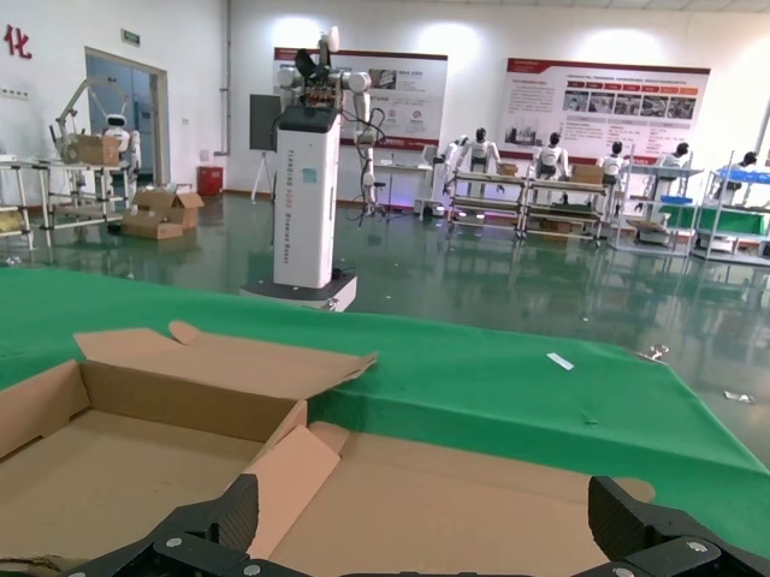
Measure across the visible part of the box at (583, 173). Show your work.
Physical size: about 36.5 cm
Edge pixels: (572, 172), (603, 175)
Apparent size = sqrt((603 - 572)^2 + (175 - 172)^2) = 31 px
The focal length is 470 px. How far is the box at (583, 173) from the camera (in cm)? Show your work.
Distance from the camera = focal length * physical size / apparent size = 470 * 36.5 / 31 = 553.4 cm
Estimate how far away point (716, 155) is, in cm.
588.6
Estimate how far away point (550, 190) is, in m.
5.86
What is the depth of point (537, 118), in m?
6.12
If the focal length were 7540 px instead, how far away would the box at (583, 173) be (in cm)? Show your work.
Distance from the camera = focal length * physical size / apparent size = 7540 * 36.5 / 31 = 8877.7 cm
